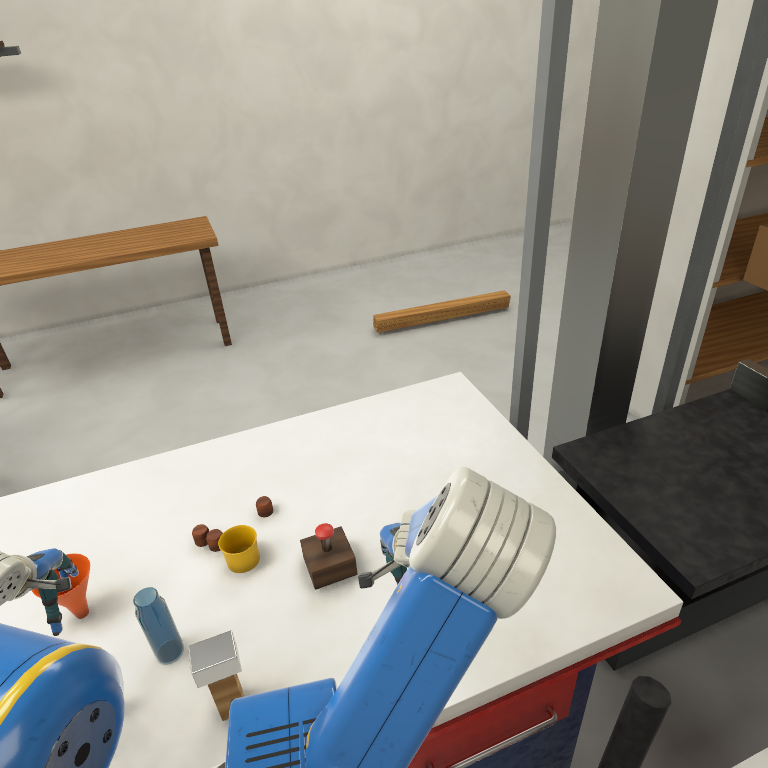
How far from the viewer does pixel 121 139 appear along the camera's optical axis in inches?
157.82

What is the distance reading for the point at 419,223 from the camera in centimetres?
516.4

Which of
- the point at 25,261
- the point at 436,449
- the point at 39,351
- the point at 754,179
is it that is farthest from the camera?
the point at 39,351

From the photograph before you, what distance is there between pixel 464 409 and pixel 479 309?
2525 mm

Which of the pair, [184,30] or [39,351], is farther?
[39,351]

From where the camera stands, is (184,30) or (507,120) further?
(507,120)

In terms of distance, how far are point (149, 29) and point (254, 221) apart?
1399mm

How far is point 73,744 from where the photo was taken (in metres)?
0.351

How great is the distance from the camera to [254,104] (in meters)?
4.203

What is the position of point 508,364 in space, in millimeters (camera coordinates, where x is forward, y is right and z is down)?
(3677, 780, -122)

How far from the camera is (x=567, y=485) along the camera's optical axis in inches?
59.35

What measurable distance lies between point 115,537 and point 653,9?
1827 mm

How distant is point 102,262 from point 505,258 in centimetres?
317.9

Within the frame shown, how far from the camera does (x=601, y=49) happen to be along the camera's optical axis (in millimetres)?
1591

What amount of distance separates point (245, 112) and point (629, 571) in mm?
4055

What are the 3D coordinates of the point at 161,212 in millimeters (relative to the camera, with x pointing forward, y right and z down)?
(4337, -1643, -1267)

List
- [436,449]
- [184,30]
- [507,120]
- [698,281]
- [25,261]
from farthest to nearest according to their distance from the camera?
[507,120]
[184,30]
[25,261]
[698,281]
[436,449]

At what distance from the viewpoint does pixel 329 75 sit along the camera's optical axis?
4.290m

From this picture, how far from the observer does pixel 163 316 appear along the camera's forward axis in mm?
4516

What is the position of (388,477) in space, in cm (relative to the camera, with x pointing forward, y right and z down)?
(157.0, 1.2, 25.0)

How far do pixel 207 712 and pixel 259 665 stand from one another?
4.69 inches

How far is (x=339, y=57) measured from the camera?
4.254m
